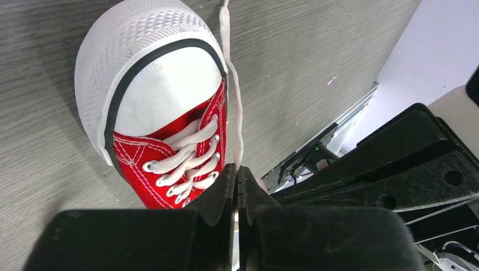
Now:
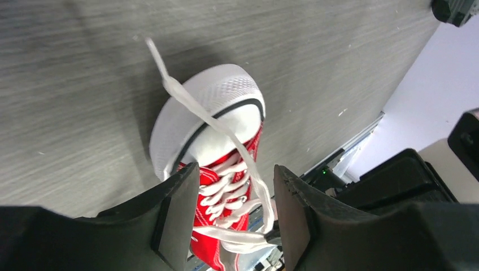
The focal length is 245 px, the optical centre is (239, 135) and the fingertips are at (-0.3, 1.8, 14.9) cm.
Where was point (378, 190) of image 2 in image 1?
[380, 154]
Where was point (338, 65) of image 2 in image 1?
[322, 20]
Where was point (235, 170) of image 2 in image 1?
[196, 140]
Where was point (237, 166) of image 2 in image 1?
[198, 135]
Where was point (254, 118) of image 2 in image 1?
[208, 70]
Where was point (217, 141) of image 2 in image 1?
[158, 100]
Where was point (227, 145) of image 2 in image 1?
[176, 106]
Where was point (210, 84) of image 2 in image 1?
[132, 18]
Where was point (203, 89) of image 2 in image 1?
[121, 24]
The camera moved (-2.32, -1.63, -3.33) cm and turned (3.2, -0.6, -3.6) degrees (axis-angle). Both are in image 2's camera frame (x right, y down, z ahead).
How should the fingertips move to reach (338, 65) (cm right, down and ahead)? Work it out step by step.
Match in image 1: (322, 20)
Lens distortion: small
Without the rotation = (322, 20) rotated by (-3.2, 0.6, 3.6) degrees = (329, 41)
Disparity in y = 41 − 65 = -24 px
Pixels from centre = 41 − 135 = -94 px
Depth = (focal length × move down − pixels from centre × move ahead) ÷ disparity = (245 × (-1.63) − (-94) × (-3.33)) ÷ (-24) = (-399.35 − 313.02) ÷ (-24) = -712.37 ÷ (-24) = 29.7 cm
Right of the camera ≈ 12.1 cm
Down from the camera ≈ -8.7 cm
From the fingertips = (right, down, depth) − fingertips = (12.1, -8.7, 29.7) − (-0.3, 1.8, 14.9) = (12.4, -10.5, 14.8) cm
Between the fingers? no
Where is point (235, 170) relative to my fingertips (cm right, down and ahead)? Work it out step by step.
Match in image 1: (196, 140)
Lens distortion: small
Without the rotation = (196, 140) rotated by (-3.2, 0.6, 3.6) degrees = (198, 151)
Disparity in x = 198 − 235 = -37 px
Pixels from centre = 198 − 239 = -41 px
Depth = (focal length × move right − pixels from centre × move ahead) ÷ disparity = (245 × (-2.32) − (-41) × (-3.33)) ÷ (-37) = (-568.4 − 136.53) ÷ (-37) = -704.93 ÷ (-37) = 19.1 cm
Right of the camera = (x − centre x) × depth ÷ focal length = (235 − 239) × 19.1 ÷ 245 = -0.3 cm
Down from the camera = (y − centre y) × depth ÷ focal length = (170 − 135) × 19.1 ÷ 245 = 2.7 cm
From the fingertips = (right, down, depth) − fingertips = (-0.3, 2.7, 19.1) − (-0.3, 1.8, 14.9) = (0.0, 0.9, 4.2) cm
Between the fingers? no
